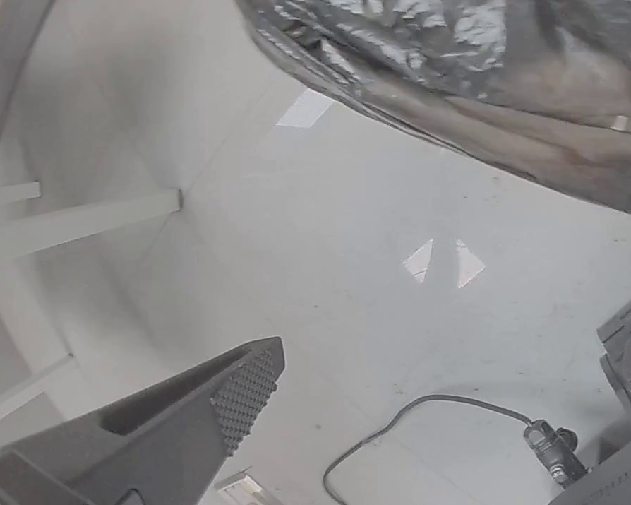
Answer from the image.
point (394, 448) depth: 44 cm
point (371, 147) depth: 34 cm
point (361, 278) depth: 39 cm
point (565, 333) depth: 31 cm
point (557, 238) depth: 29 cm
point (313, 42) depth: 9 cm
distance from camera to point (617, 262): 27 cm
